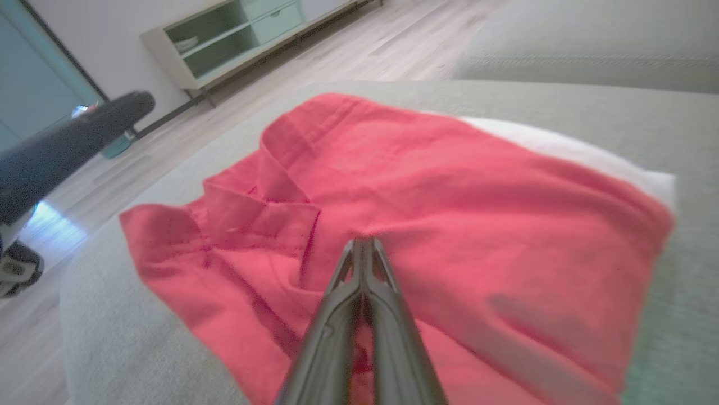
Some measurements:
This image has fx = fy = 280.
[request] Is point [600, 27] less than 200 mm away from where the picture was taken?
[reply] no
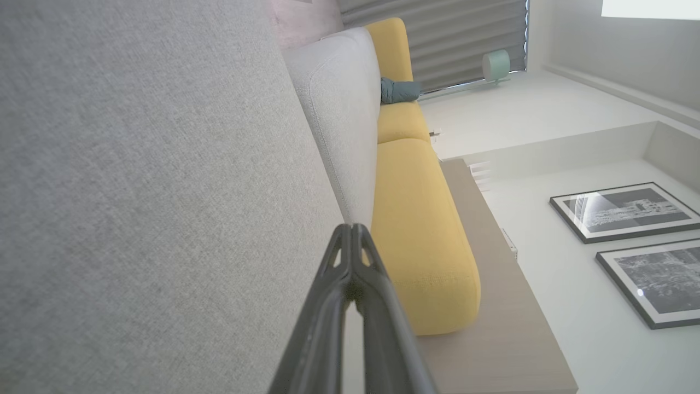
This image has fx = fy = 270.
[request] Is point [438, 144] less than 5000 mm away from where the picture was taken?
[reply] yes
